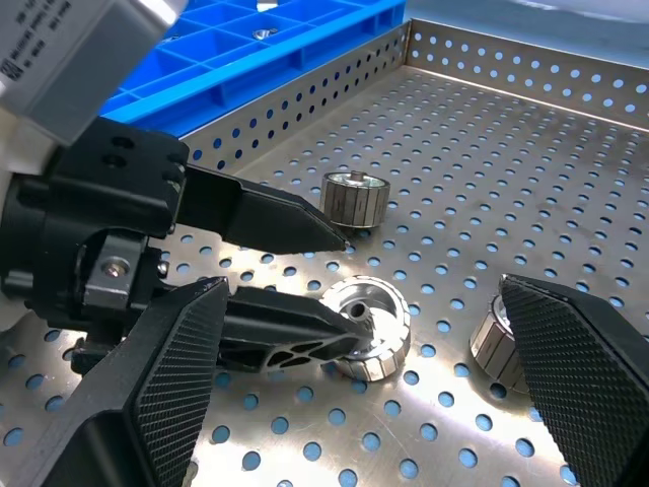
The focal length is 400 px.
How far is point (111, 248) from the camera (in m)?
0.106
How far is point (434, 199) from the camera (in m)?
0.272
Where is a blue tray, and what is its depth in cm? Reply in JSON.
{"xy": [215, 40], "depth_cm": 35.8}
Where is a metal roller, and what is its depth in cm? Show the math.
Pixel: (355, 197)
Edges: (322, 195), (386, 203)
Size in the image = sqrt((386 - 322)^2 + (203 - 195)^2) = 64 px
Physical size ≈ 3.8 cm
Depth = focal length * physical size / size in the image = 400 * 3.8 / 64 = 23.8 cm
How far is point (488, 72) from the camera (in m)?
0.387
